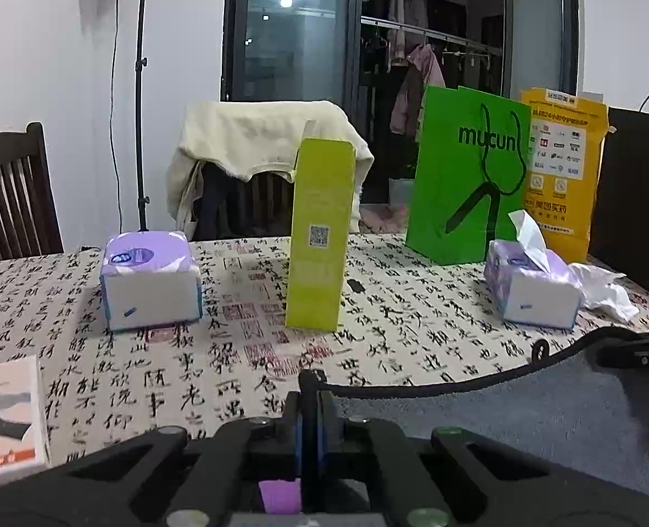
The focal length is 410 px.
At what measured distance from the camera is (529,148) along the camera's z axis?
60.2 centimetres

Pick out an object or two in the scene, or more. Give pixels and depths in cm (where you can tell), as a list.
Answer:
- towel (504, 429)
- table (10, 319): 37.1 cm

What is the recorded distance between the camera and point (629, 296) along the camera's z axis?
0.561 m

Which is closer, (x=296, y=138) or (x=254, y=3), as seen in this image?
(x=296, y=138)

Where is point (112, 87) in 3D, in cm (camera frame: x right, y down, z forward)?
(-87.6, -76.4, 144.7)

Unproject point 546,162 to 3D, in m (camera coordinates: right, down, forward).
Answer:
(0.391, -0.186, 0.634)

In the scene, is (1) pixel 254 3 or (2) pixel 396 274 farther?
(1) pixel 254 3

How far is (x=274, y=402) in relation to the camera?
0.984 feet

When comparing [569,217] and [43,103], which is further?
[43,103]

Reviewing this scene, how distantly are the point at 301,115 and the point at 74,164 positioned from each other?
0.829m

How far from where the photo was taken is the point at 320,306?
39.8 cm

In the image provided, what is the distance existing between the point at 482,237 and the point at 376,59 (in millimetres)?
2799

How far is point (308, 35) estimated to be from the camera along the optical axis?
1.898 metres

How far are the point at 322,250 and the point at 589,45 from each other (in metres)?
3.168

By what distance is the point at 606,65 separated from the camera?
7.661 ft

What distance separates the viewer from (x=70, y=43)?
1.122 meters

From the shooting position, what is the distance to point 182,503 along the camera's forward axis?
0.058 meters

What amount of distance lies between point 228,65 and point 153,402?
185.9 cm
